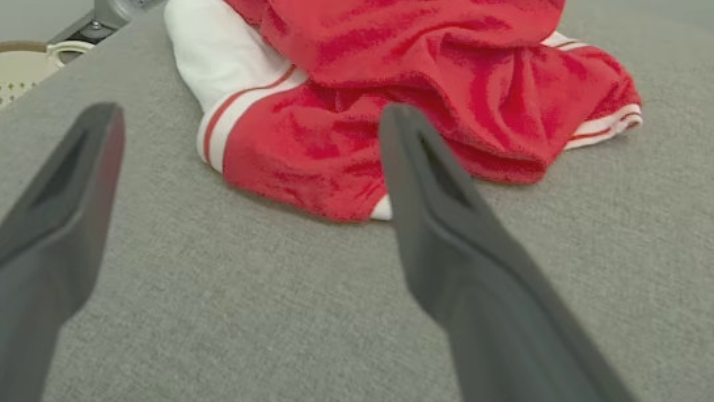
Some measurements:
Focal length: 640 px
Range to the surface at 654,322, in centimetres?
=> Looks like 27.0 centimetres.
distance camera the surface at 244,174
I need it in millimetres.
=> I'd say 265 millimetres.
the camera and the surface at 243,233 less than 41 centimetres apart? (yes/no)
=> yes
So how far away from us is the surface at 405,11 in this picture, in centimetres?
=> It's roughly 30.4 centimetres from the lens.
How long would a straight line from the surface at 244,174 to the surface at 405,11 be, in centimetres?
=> The distance is about 11.4 centimetres.
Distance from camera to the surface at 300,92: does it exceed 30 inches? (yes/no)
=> no
